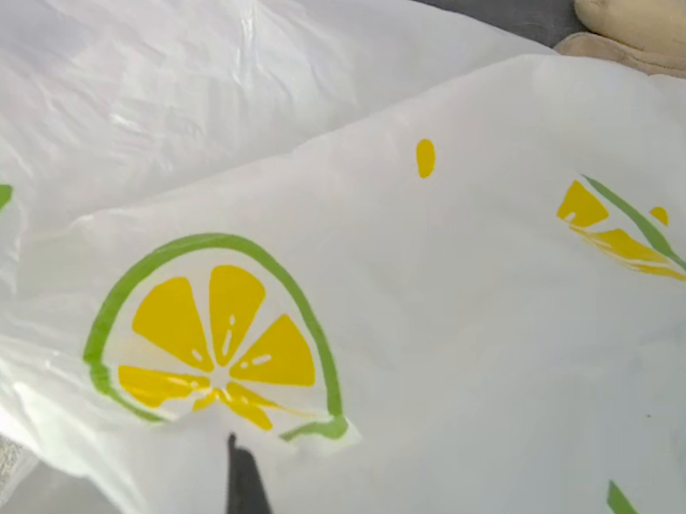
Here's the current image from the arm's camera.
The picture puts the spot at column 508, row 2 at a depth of 37.8 cm.
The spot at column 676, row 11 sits 36.5 cm from the camera.
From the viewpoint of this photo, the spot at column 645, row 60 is 36.0 cm away.
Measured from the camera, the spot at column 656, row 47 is 36.2 cm away.
